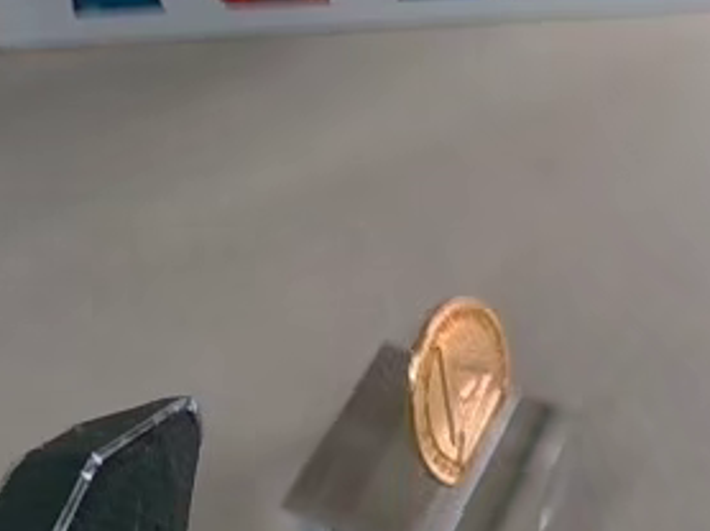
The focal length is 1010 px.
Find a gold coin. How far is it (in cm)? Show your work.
Position in the image: (460, 351)
Edges: (459, 299), (459, 478)
Apparent size = 478 - 299 = 179 px
Physical size: about 2.3 cm
Depth = focal length * physical size / apparent size = 1010 * 2.3 / 179 = 13.0 cm
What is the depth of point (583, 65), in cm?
21.5
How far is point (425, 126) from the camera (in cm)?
20.2
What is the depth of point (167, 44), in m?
0.217
